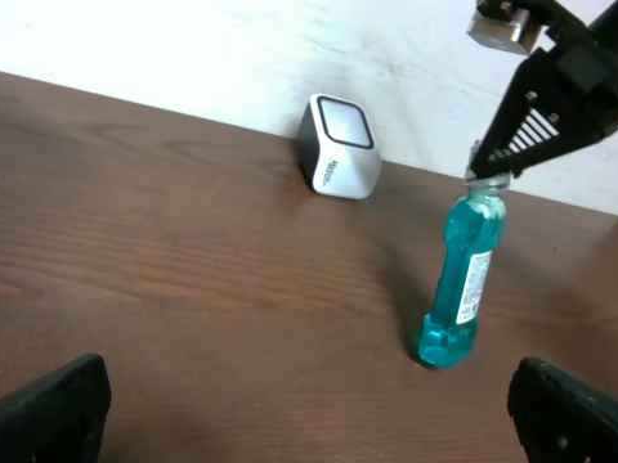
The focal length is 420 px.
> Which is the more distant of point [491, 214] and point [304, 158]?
point [304, 158]
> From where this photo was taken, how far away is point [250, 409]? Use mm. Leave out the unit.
260
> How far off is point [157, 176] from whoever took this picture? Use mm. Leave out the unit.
419
